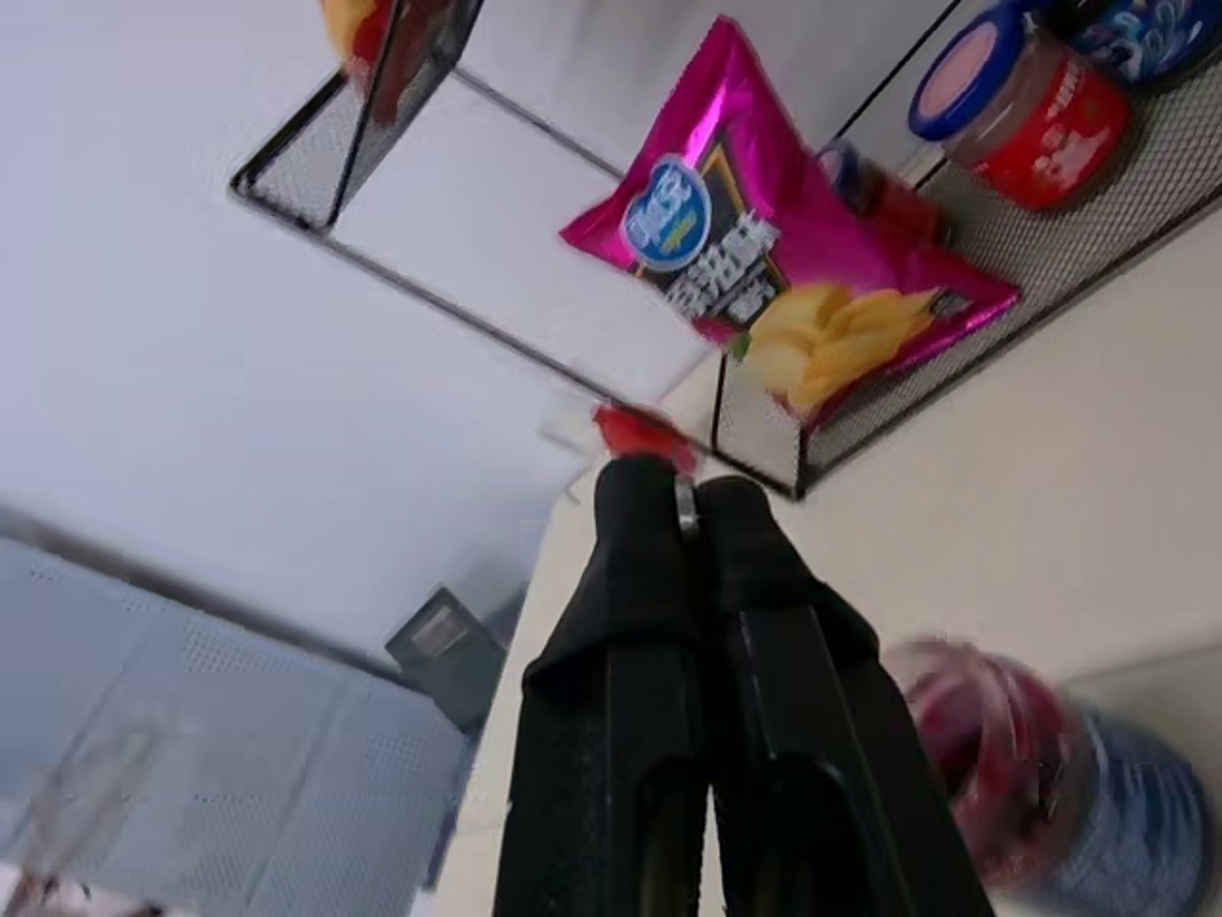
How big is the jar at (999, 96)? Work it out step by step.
True size ≈ 8.9 cm
Opposite edges: (942, 54), (1100, 171)
Size in pixels = √((1100 − 942)² + (171 − 54)²) = 197 px
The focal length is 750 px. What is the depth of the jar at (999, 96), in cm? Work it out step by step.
Distance from the camera = focal length × true size ÷ size in pixels = 750 × 8.9 ÷ 197 = 33.9 cm
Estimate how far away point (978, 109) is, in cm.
32.1
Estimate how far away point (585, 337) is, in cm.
75.0
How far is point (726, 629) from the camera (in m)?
0.071
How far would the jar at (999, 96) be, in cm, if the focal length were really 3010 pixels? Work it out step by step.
Distance from the camera = focal length × true size ÷ size in pixels = 3010 × 8.9 ÷ 197 = 136.0 cm
